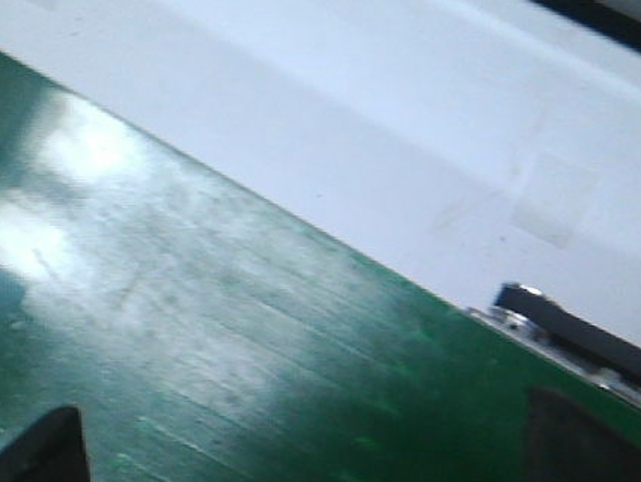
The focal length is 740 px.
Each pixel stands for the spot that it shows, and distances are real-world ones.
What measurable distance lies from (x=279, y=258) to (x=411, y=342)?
0.058 meters

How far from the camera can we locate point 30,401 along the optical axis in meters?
0.265

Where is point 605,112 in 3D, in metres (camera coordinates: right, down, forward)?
(0.138, -0.062, 0.367)

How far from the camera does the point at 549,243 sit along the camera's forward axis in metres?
0.350

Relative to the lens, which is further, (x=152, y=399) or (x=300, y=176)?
(x=300, y=176)

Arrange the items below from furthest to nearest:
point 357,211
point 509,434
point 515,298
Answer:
point 357,211
point 515,298
point 509,434

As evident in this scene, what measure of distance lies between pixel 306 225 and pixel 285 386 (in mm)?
60

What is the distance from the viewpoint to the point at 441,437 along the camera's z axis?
265 mm

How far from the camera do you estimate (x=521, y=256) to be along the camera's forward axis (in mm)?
348

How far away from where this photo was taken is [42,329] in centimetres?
27.1

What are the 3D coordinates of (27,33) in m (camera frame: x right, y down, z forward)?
(-0.146, -0.103, 0.369)

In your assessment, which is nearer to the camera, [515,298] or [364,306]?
[364,306]

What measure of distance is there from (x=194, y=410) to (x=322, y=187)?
132 millimetres

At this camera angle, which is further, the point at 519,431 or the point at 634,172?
the point at 634,172

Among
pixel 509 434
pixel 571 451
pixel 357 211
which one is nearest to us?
pixel 571 451

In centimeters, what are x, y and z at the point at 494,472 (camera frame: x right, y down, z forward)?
(6.1, 8.1, 26.2)

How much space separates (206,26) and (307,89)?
6.1 centimetres

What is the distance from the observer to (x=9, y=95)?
0.289 m

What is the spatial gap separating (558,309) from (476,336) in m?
0.043

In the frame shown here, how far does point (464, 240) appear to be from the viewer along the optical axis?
34.9 cm

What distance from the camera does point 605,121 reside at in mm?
366

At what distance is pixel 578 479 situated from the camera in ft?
0.312

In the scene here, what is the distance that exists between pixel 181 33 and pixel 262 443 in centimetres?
21.2
